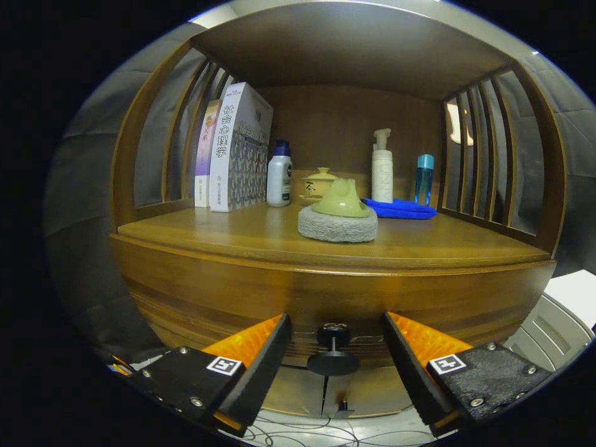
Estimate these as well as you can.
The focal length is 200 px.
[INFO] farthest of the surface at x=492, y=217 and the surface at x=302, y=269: the surface at x=492, y=217
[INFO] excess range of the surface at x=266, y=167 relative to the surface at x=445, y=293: 312 millimeters
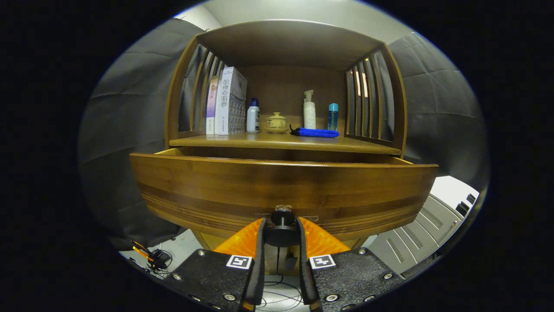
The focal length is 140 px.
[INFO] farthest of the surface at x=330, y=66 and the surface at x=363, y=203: the surface at x=330, y=66
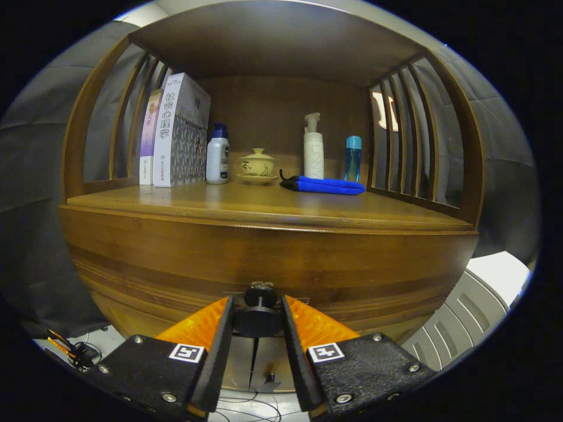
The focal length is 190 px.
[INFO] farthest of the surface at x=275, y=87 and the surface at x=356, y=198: the surface at x=275, y=87
